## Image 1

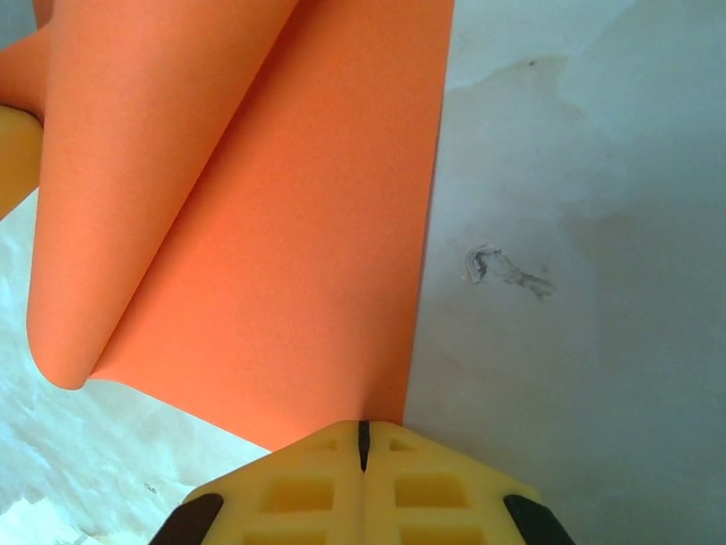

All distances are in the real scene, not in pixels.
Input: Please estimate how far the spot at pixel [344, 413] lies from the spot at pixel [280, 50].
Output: 71 millimeters
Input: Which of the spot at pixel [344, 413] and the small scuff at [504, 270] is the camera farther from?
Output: The spot at pixel [344, 413]
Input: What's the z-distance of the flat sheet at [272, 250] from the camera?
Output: 89 millimeters
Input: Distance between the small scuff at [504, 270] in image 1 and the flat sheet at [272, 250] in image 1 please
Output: 45 millimeters
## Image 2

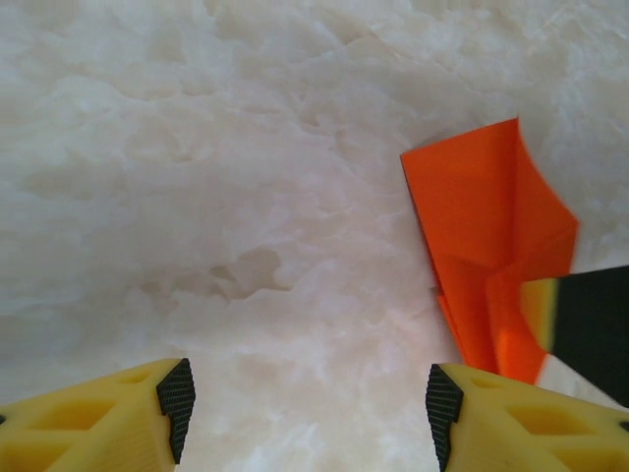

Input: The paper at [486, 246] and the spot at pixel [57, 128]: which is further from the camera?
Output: The paper at [486, 246]
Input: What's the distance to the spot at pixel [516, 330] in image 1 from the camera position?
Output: 73 millimeters
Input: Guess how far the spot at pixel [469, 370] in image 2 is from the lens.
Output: 85 millimeters
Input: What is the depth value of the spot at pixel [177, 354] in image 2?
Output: 195 millimeters
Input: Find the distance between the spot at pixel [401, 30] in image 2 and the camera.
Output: 302 millimeters
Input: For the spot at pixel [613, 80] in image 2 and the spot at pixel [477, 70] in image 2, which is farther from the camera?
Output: The spot at pixel [613, 80] in image 2
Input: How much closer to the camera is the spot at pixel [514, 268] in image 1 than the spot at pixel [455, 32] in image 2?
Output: 249 millimeters
